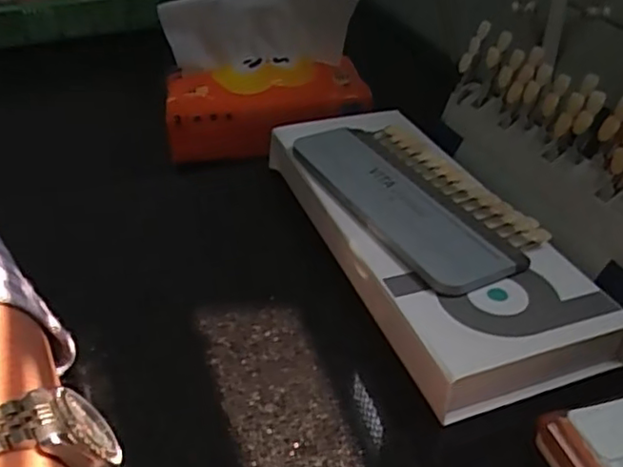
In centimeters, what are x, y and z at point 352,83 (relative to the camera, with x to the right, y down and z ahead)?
(3.6, -13.0, 54.1)

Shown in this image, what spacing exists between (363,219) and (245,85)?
0.267 m

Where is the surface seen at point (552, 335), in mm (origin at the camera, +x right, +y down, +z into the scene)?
(94, 40, 244)

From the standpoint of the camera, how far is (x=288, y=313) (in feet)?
0.964

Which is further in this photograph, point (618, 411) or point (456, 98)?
point (456, 98)

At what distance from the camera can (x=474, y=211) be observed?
31.2 centimetres

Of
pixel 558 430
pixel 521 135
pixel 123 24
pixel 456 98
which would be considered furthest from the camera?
pixel 123 24

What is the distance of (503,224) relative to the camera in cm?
29.9

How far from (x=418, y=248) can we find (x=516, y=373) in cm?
7.0

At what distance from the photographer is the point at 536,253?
286 mm

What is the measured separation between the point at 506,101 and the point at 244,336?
0.626 ft

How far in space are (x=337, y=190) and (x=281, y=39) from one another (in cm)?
25.1

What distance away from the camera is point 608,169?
0.284m

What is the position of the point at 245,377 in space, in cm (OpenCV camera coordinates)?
(-2.8, 6.1, 26.2)

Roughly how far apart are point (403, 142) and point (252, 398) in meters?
0.178

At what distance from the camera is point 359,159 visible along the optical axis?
345mm

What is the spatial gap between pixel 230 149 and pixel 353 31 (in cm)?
15.5

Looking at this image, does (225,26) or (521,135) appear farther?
(225,26)

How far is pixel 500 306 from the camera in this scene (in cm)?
26.0

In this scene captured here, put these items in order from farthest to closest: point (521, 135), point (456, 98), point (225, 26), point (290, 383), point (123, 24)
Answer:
point (123, 24) → point (225, 26) → point (456, 98) → point (521, 135) → point (290, 383)

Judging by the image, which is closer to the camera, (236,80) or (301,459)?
(301,459)

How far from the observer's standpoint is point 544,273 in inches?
10.88

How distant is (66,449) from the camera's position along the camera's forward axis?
0.172 m
